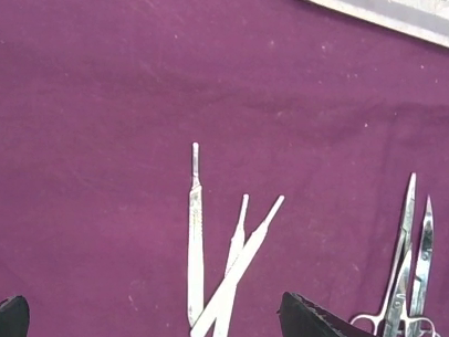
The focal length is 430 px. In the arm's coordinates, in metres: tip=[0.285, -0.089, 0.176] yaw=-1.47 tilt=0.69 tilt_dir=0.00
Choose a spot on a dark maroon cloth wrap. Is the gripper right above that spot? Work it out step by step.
Dark maroon cloth wrap: pixel (89, 70)
Where the gripper would land: (144, 227)
Error right in the image ≈ -0.036 m
Error up in the image ≈ 0.106 m
Image right, in the arm's axes = (cos(yaw), sin(yaw)) = (cos(-1.47), sin(-1.47)) = (0.101, -0.995)
Image up, in the arm's axes = (-sin(yaw), cos(yaw)) = (0.995, 0.101)
Move = error right × image right + error up × image up = -0.036 × (0.101, -0.995) + 0.106 × (0.995, 0.101) = (0.102, 0.047) m
Target = tip + move = (0.285, -0.089) + (0.102, 0.047) = (0.387, -0.042) m
Distance to move = √(0.102² + 0.047²) = 0.112 m
Lined up (within 0.02 m)? 0.112 ≥ 0.02, so no
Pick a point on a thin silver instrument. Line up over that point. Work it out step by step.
Thin silver instrument: pixel (195, 285)
Where the gripper would land: (144, 227)
Error right in the image ≈ 0.037 m
Error up in the image ≈ -0.043 m
Image right, in the arm's axes = (cos(yaw), sin(yaw)) = (cos(-1.47), sin(-1.47)) = (0.101, -0.995)
Image up, in the arm's axes = (-sin(yaw), cos(yaw)) = (0.995, 0.101)
Move = error right × image right + error up × image up = 0.037 × (0.101, -0.995) + (-0.043) × (0.995, 0.101) = (-0.039, -0.041) m
Target = tip + move = (0.285, -0.089) + (-0.039, -0.041) = (0.246, -0.130) m
Distance to move = √((-0.039)² + (-0.041)²) = 0.057 m
Lined up already (within 0.02 m)? 0.057 ≥ 0.02, so no
